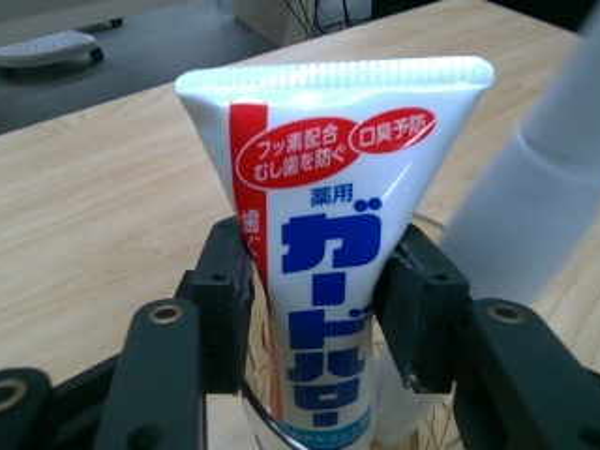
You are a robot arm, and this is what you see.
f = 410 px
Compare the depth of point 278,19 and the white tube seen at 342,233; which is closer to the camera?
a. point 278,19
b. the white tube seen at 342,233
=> b
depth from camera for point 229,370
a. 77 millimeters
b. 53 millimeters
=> a
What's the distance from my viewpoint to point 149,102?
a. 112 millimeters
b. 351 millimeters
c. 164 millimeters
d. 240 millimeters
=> b
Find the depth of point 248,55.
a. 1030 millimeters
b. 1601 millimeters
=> b
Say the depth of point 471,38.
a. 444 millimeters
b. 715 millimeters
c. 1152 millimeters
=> a
